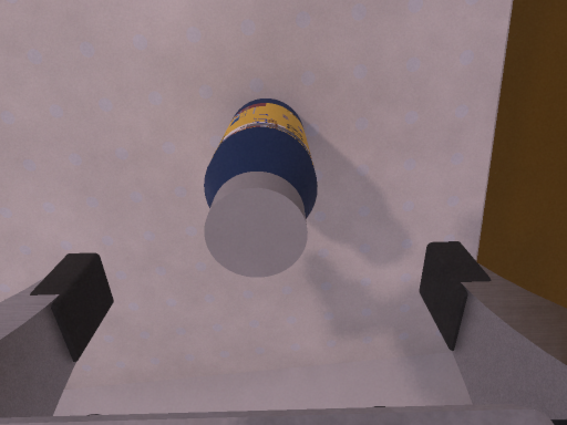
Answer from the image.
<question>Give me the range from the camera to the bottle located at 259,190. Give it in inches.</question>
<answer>3.9 in.</answer>
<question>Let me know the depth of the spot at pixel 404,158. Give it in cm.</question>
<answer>21.1 cm.</answer>
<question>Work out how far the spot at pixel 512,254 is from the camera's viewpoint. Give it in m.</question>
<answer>1.010 m.</answer>
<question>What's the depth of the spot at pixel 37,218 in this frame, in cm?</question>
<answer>22.5 cm.</answer>
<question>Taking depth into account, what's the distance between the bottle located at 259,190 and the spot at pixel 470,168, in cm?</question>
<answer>16.5 cm.</answer>
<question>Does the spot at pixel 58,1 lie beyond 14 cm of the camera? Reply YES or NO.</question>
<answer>YES.</answer>
